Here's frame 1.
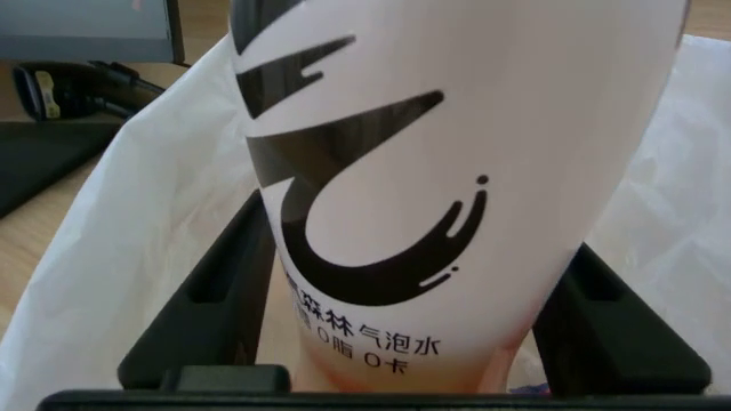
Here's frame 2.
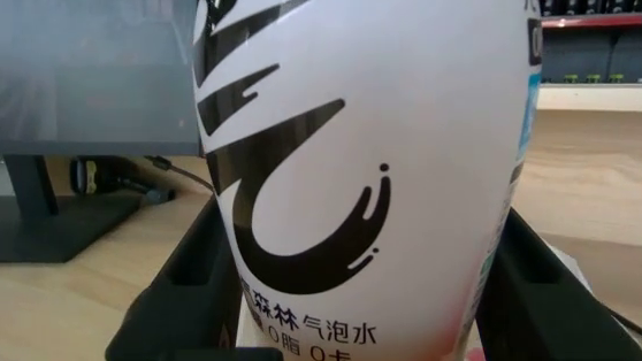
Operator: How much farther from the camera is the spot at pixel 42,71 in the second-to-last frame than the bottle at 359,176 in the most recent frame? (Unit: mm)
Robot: 349 millimetres
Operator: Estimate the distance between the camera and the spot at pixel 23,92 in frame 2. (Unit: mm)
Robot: ~440 millimetres
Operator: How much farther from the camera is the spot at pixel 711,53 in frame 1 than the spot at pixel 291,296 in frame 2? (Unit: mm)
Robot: 36 millimetres
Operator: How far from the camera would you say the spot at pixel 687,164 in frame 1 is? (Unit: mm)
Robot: ~136 millimetres
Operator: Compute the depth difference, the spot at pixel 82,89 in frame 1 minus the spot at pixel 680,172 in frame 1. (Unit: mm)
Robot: ~290 millimetres
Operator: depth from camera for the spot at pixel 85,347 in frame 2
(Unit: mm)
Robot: ~276 millimetres
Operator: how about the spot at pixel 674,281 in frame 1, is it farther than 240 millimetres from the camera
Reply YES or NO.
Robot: NO
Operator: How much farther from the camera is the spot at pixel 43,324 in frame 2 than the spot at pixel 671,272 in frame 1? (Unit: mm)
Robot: 147 millimetres
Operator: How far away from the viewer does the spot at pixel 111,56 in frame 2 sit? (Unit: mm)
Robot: ~434 millimetres
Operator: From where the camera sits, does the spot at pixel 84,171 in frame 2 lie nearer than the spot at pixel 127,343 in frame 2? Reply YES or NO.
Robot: NO
